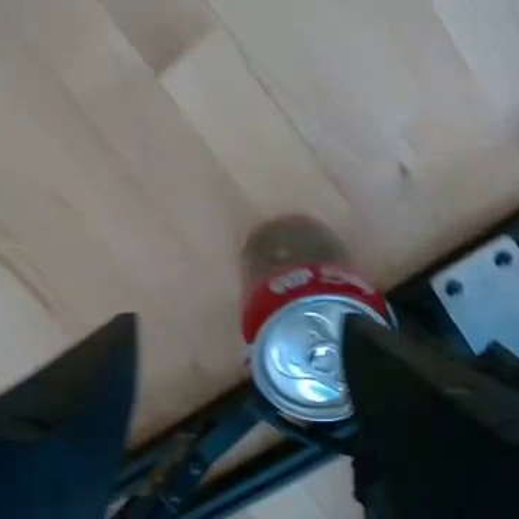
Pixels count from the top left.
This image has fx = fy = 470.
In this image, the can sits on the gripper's right.
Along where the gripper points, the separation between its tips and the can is 0.069 m.
